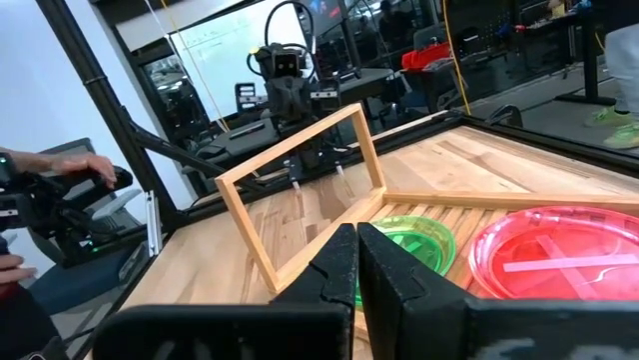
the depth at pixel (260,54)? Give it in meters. 0.612 meters
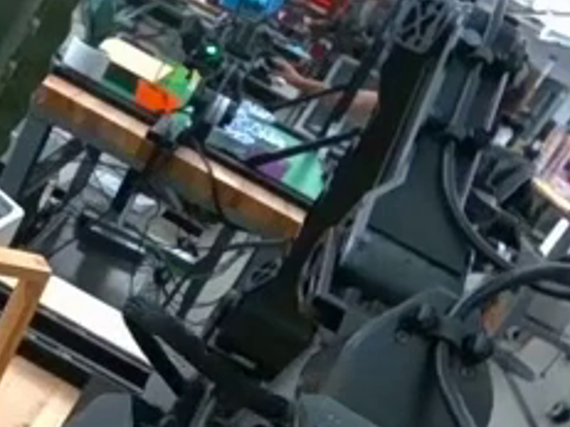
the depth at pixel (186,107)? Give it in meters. 2.002 meters
